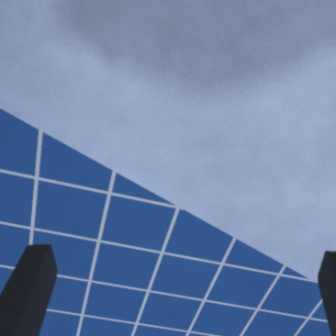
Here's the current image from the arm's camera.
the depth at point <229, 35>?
161mm.
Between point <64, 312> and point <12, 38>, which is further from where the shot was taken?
Point <64, 312>.
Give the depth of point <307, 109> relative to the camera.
178mm.
